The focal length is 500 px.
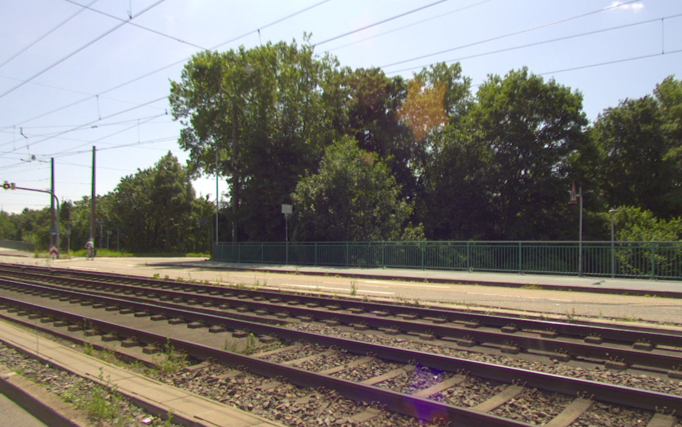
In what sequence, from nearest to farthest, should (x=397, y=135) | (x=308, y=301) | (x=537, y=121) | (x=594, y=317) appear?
(x=594, y=317)
(x=308, y=301)
(x=537, y=121)
(x=397, y=135)

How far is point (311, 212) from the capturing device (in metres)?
30.3

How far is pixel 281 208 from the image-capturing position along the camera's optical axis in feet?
114

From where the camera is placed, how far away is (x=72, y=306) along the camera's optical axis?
11.1 m

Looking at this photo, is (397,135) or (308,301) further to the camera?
(397,135)

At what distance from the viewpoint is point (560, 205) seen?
3619cm

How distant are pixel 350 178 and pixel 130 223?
4605 cm

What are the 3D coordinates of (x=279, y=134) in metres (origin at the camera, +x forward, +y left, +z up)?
(37.07, 4.49, 5.54)

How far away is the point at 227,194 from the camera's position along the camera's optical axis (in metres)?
44.0

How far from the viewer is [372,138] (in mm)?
49732

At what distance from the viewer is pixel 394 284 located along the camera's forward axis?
54.9 ft

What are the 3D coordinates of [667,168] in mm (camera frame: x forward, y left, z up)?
(44508, -29708, 3942)

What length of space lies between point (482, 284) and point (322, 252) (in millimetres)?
18018

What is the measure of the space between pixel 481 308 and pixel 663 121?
1783 inches

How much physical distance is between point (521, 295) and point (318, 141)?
89.6 feet

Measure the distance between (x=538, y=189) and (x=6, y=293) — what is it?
32637 millimetres

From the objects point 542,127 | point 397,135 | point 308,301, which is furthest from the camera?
point 397,135

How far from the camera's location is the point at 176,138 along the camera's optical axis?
1653 inches

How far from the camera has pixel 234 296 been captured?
13.0 meters

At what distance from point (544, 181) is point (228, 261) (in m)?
22.6

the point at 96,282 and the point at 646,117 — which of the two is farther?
the point at 646,117

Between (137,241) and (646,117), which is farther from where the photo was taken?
(137,241)

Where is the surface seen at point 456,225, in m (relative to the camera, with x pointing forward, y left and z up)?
(41.39, -9.61, -1.00)
